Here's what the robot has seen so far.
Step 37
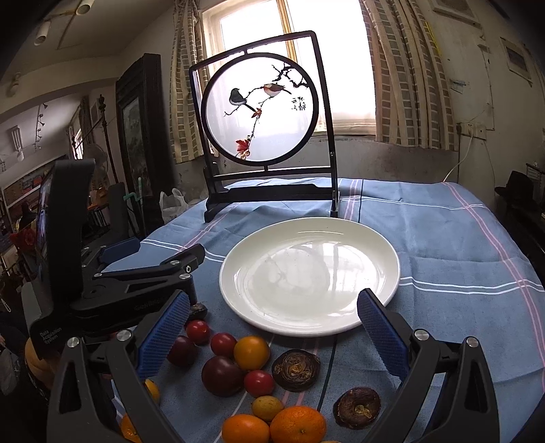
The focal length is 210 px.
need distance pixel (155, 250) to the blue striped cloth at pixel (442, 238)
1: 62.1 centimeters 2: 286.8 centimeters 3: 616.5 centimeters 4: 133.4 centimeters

1

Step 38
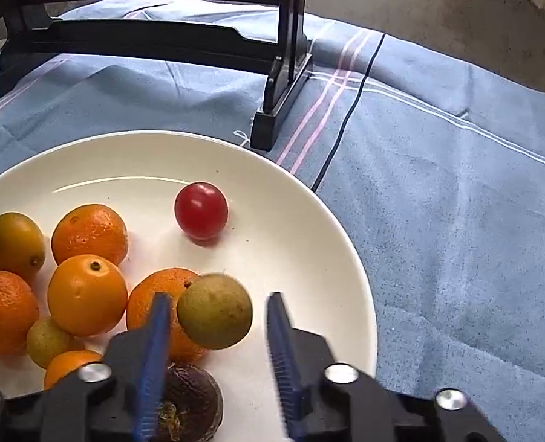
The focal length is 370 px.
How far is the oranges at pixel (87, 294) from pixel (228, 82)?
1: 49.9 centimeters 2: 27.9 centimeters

2

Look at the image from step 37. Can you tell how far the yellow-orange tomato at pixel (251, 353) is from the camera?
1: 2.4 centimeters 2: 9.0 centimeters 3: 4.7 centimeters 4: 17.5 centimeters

4

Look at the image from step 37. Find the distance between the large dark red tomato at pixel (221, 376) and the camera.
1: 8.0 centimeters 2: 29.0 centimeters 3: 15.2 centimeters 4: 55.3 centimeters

3

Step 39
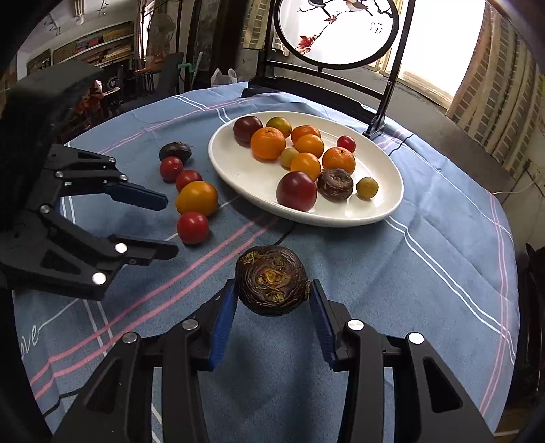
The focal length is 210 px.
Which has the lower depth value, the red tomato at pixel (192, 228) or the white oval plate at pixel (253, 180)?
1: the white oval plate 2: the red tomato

2

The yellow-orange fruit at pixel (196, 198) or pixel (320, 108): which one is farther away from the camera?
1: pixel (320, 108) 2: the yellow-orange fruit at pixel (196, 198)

1

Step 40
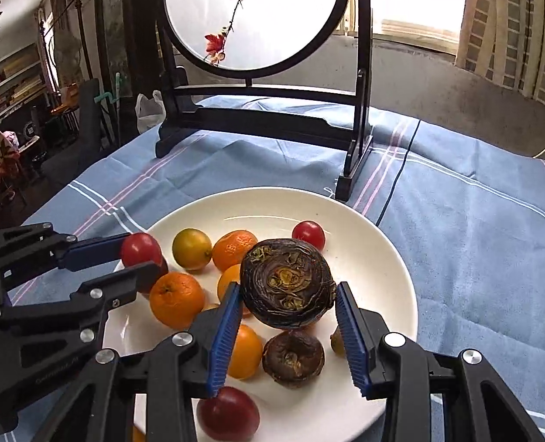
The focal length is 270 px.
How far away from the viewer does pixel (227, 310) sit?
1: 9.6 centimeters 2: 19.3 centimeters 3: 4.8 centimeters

1

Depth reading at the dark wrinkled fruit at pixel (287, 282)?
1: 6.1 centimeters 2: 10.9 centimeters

2

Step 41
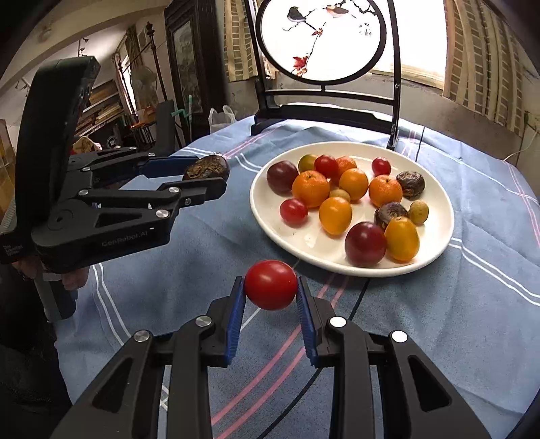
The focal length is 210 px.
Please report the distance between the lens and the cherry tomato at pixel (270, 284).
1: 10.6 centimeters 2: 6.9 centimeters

1

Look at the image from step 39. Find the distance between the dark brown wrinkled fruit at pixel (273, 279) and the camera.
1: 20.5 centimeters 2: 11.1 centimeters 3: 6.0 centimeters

2

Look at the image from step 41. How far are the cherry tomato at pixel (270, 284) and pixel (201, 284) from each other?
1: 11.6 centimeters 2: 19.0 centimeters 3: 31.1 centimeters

1

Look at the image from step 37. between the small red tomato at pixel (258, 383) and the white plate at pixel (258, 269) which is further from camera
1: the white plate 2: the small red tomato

1

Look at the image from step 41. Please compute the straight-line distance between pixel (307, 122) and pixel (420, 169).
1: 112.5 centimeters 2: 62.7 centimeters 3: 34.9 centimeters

3

